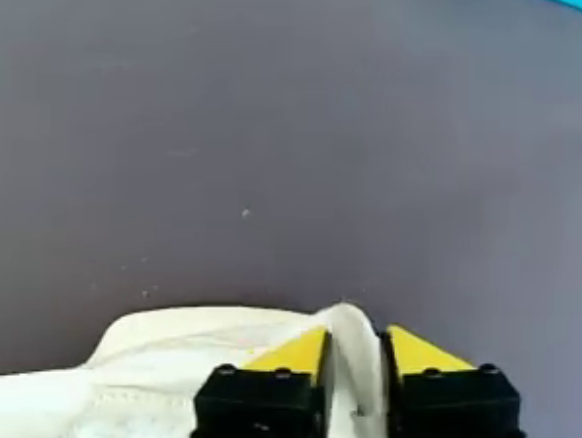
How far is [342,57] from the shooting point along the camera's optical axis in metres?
0.194

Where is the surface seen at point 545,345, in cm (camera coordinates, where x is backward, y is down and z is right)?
(-20.7, 8.2, 15.0)

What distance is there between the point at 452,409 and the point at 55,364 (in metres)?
0.154

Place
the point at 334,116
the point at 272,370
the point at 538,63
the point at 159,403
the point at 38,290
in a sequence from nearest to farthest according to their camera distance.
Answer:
the point at 272,370
the point at 159,403
the point at 38,290
the point at 334,116
the point at 538,63

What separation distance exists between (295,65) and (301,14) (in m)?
0.031

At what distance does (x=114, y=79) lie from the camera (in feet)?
0.544

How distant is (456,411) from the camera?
75mm

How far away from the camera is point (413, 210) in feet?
0.638

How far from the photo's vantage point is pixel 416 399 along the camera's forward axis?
80 mm

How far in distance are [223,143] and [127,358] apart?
9.7 centimetres

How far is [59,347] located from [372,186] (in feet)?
0.525

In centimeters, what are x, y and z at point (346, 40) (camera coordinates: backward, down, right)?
(-19.6, -9.1, 2.7)

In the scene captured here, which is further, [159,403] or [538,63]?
[538,63]

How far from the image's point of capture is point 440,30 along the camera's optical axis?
21.2 centimetres

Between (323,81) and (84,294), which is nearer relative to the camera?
(84,294)

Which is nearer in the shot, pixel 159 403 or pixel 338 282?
pixel 159 403

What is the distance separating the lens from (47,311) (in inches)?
5.89

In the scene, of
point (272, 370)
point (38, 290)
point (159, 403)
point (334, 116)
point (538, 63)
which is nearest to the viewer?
point (272, 370)

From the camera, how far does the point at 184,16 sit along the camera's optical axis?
0.176 meters

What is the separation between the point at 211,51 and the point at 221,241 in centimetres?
8.6

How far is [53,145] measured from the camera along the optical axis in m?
0.157

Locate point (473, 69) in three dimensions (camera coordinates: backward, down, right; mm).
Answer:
(-215, -88, 107)

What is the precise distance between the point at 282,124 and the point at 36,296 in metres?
0.135
